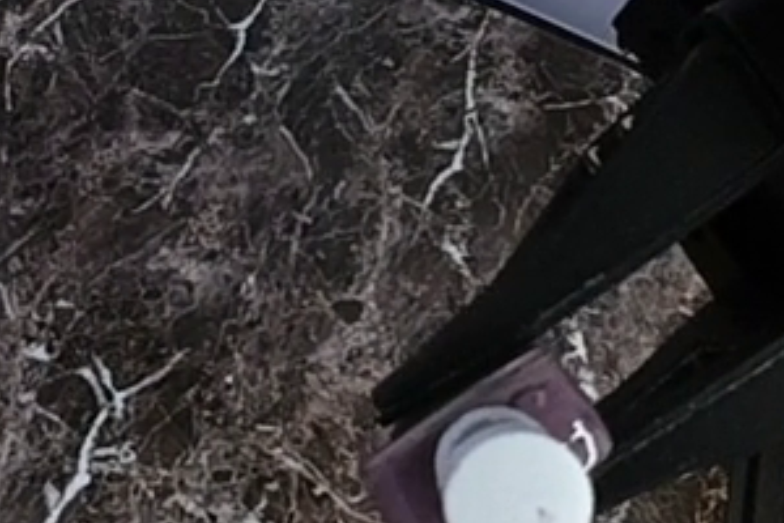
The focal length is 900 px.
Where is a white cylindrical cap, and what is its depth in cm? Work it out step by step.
Location: (516, 492)
Edges: (442, 504), (585, 475)
Span in the image = √((585 − 442)² + (504 − 475)²) = 146 px
True span ≈ 1.5 cm
Depth = focal length × true span / span in the image = 900 × 1.5 / 146 = 9.2 cm
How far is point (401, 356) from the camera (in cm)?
47.6
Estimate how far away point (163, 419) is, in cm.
40.9
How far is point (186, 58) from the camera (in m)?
0.550
